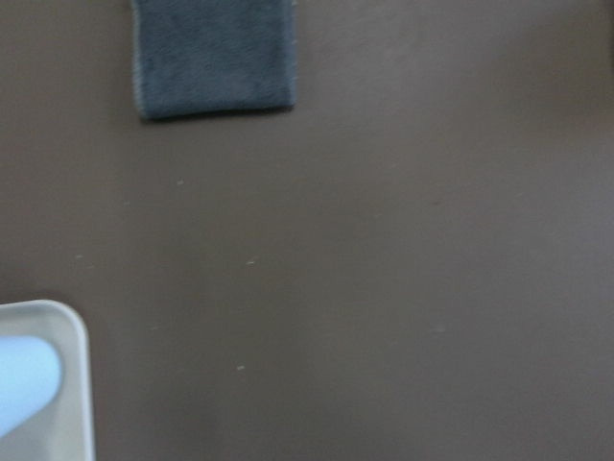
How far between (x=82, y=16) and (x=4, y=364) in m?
0.276

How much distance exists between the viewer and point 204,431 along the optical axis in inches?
12.98

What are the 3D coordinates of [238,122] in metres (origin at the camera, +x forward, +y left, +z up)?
(0.350, 0.055, 0.084)

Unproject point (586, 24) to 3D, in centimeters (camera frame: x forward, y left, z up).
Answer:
(34.2, -21.6, 15.9)

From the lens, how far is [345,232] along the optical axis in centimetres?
33.7

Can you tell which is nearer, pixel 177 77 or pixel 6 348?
pixel 6 348

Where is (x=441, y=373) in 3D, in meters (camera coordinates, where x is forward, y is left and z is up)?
(0.324, -0.097, -0.105)

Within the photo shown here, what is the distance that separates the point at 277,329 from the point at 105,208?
0.544 feet

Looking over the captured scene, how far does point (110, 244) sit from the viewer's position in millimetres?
347

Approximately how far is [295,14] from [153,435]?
344 millimetres

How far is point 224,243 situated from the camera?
34.2cm

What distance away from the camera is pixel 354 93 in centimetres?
34.7

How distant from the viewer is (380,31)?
35.1 cm

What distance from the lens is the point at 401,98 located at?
345mm

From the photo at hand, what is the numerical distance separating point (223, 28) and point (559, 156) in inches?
10.89

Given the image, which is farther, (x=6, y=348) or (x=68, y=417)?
(x=68, y=417)

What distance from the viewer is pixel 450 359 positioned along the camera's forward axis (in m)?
0.324

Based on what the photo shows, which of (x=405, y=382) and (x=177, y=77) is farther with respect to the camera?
(x=177, y=77)

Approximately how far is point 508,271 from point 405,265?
7.6cm

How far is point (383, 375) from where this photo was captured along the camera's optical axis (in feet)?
1.069

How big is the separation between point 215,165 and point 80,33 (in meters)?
0.162
